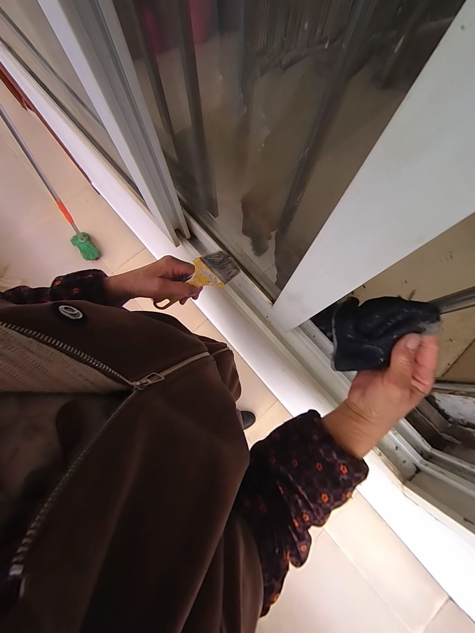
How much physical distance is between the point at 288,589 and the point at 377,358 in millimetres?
1932

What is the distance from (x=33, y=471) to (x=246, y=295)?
38.4 centimetres

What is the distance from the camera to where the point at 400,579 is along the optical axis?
1182mm

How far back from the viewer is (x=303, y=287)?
0.240 metres

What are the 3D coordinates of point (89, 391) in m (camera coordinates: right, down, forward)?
(-0.110, 0.056, 0.174)

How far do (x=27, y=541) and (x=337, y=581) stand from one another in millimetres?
2000

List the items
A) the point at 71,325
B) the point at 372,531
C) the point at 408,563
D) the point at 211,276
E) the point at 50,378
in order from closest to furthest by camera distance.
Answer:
the point at 50,378 → the point at 71,325 → the point at 211,276 → the point at 408,563 → the point at 372,531

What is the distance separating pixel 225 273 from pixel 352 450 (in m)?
0.281

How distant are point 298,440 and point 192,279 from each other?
271 mm

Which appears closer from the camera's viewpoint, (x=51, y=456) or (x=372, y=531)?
(x=51, y=456)

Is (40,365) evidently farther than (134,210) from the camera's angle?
No

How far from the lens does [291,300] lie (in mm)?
294

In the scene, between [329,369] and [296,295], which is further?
[329,369]

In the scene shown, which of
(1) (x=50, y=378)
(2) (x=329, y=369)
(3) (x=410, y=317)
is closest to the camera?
(1) (x=50, y=378)

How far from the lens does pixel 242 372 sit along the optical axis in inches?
50.77

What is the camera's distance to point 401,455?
1.323ft

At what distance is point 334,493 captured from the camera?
0.854 ft

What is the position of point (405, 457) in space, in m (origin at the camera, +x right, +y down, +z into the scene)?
(0.289, 0.243, 0.403)

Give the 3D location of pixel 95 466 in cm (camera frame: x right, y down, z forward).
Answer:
(-7.8, 8.3, 12.9)

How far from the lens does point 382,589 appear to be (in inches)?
47.84

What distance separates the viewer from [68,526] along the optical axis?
103 mm

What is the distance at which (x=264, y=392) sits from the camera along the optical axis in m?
1.256

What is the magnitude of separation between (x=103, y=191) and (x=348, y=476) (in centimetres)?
179.3
